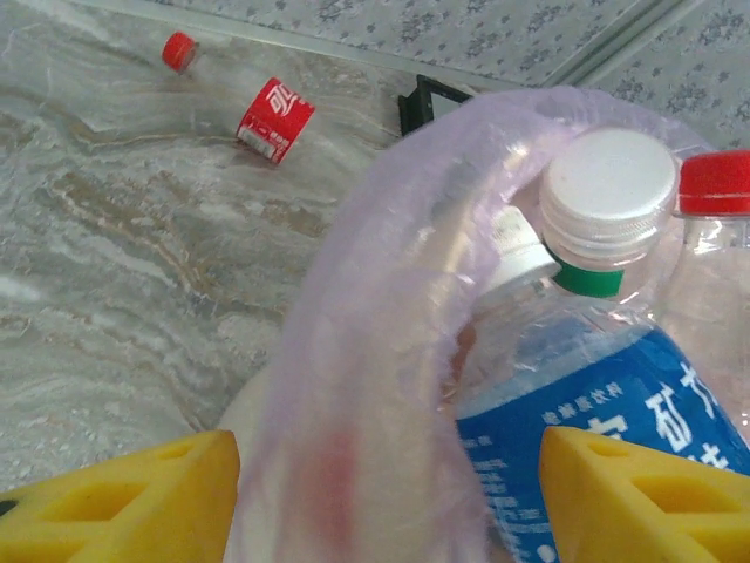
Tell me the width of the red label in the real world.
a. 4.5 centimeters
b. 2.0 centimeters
a. 4.5 centimeters
